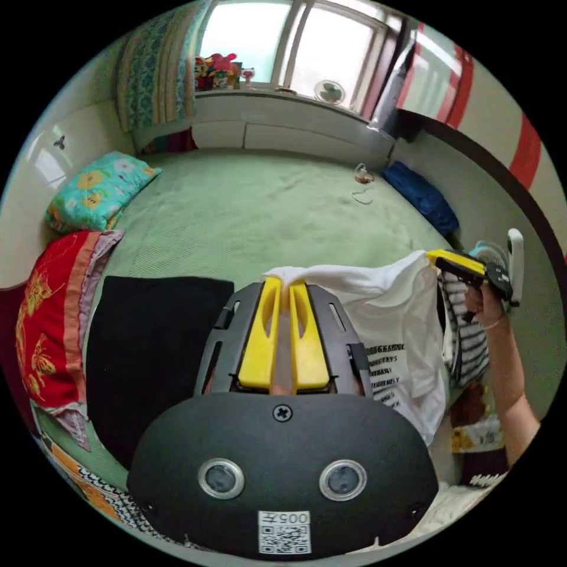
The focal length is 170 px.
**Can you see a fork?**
No.

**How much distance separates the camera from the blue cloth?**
Around 81.4 centimeters.

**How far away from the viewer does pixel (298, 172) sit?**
Pixel (298, 172) sits about 72.3 centimeters away.

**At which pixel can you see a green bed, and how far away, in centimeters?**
(260, 207), 48.6 centimeters

